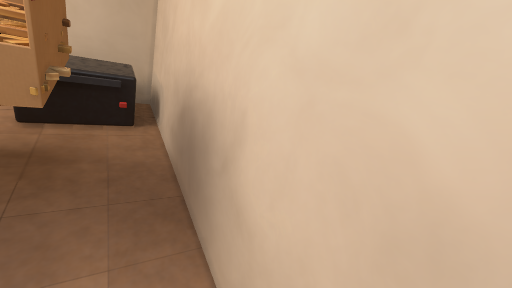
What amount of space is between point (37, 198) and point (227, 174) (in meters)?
1.16

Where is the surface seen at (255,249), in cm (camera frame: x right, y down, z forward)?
(-0.2, 38.2, 84.3)

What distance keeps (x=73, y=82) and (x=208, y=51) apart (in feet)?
4.54

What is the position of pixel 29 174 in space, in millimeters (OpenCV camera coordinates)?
(-1412, 190, 1452)

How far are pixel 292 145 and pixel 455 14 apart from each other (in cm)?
42.5

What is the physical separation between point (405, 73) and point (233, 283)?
99.1cm

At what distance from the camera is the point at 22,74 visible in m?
0.74

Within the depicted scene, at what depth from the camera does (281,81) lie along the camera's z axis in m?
0.71

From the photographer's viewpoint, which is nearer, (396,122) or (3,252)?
(396,122)

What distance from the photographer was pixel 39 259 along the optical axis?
104.6 centimetres

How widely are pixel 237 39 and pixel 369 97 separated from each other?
0.66m

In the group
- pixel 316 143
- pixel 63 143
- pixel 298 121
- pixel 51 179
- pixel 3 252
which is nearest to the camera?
pixel 316 143

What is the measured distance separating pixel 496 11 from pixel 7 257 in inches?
67.76

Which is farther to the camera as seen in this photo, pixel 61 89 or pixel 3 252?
pixel 61 89

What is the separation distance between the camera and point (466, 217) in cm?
34.6

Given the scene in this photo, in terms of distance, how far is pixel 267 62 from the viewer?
2.548 ft

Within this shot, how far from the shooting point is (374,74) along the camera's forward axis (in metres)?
0.47

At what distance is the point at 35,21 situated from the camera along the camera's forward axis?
2.391 ft

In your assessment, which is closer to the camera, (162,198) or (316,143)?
(316,143)

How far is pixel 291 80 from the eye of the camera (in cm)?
67.5

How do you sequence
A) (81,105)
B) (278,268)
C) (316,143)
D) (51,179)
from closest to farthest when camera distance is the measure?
(316,143) → (278,268) → (51,179) → (81,105)

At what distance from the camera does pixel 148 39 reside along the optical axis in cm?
258.0

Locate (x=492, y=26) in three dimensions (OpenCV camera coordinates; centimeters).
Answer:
(32.8, -16.3, 32.3)
